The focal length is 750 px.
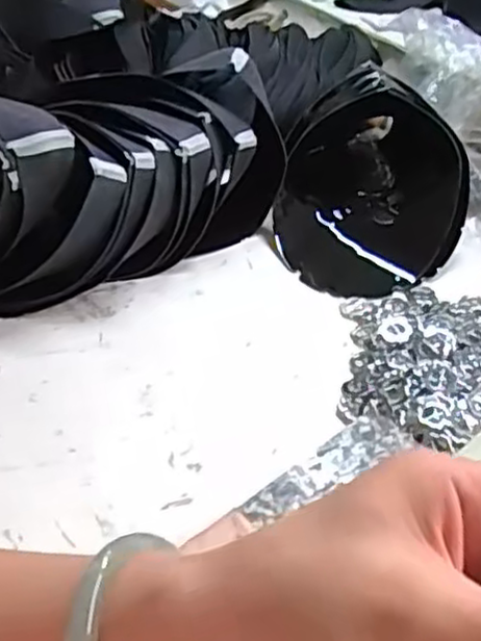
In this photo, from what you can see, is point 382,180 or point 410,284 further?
point 382,180

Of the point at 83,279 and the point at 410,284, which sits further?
the point at 410,284

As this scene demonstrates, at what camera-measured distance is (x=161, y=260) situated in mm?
664

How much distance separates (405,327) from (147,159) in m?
0.25

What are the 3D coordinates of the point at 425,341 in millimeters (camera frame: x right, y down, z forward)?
(148, 17, 598)

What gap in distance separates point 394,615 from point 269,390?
1.237ft

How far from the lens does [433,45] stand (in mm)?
870

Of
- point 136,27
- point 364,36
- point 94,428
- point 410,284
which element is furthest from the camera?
point 364,36

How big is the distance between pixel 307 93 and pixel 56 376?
1.530 feet

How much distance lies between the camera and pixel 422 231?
695mm

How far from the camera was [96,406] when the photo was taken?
1.799ft

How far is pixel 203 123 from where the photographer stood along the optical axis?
663 millimetres

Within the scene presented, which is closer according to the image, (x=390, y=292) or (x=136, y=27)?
(x=390, y=292)

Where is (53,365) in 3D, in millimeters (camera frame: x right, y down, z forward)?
(-135, 31, 578)

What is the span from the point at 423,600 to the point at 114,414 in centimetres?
37.4

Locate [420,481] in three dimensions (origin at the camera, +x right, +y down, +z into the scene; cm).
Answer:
(5.1, 4.5, 21.8)

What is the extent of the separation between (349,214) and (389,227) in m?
0.05

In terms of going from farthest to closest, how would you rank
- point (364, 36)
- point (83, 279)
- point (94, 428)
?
1. point (364, 36)
2. point (83, 279)
3. point (94, 428)

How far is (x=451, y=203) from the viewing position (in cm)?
69.9

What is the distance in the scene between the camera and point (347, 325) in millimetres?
629

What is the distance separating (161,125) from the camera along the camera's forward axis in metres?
0.65

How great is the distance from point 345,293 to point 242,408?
6.68 inches

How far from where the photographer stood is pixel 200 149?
647 mm
